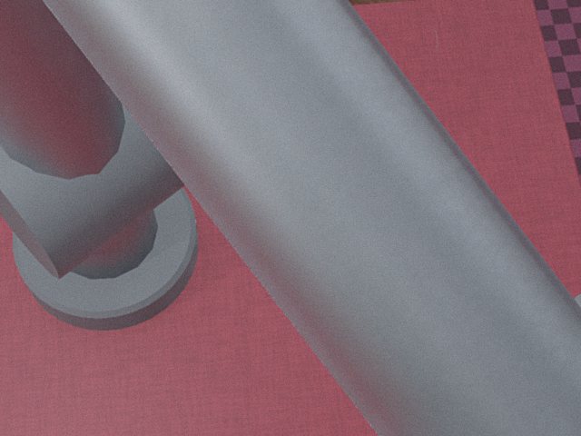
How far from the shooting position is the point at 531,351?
1.087ft

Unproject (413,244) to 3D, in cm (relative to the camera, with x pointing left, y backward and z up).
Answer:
(-3.8, -32.6, -0.8)

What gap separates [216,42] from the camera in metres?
0.323

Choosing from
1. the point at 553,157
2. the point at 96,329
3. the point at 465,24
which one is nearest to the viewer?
the point at 96,329

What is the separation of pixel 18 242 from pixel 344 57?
21.02 inches

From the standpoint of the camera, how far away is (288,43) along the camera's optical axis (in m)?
0.325

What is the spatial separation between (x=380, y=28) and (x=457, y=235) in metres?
0.640

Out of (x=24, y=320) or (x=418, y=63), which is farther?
(x=418, y=63)

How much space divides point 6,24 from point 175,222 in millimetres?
296

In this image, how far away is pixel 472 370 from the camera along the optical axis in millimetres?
328

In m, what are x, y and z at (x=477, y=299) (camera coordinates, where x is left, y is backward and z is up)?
(-0.059, -0.329, -0.026)

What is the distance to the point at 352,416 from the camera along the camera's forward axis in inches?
30.98

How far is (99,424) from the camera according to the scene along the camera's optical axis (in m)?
0.783

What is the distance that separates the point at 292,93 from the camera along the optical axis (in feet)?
1.060

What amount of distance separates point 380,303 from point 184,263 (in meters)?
0.490

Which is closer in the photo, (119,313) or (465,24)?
(119,313)

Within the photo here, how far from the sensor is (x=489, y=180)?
877 mm

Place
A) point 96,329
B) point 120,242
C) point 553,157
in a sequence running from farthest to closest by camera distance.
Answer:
point 553,157, point 96,329, point 120,242

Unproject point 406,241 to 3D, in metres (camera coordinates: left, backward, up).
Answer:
(-0.036, -0.326, -0.007)

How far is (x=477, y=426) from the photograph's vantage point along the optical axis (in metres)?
0.330

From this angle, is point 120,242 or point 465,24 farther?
point 465,24

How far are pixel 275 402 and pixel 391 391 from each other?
46.4 centimetres

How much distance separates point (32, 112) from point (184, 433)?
29.1 centimetres
